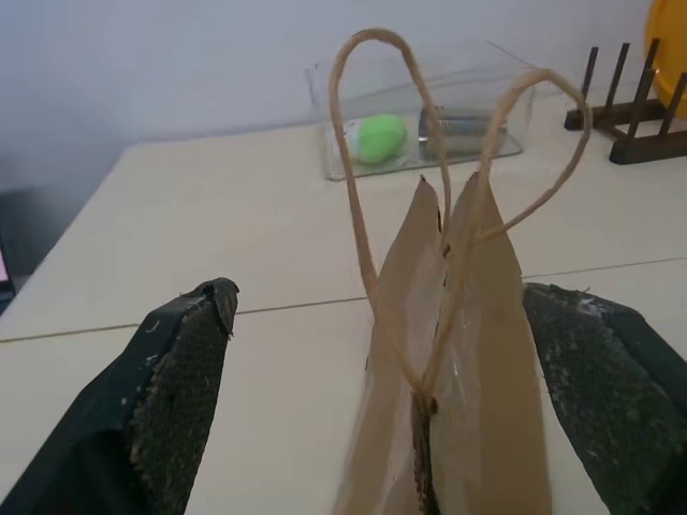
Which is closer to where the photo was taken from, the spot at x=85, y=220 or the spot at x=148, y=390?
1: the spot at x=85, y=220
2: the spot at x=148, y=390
2: the spot at x=148, y=390
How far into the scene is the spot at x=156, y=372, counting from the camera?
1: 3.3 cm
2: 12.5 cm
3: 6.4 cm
3: 6.4 cm
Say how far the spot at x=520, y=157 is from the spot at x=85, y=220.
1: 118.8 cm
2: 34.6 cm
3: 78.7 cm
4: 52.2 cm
4: 52.2 cm
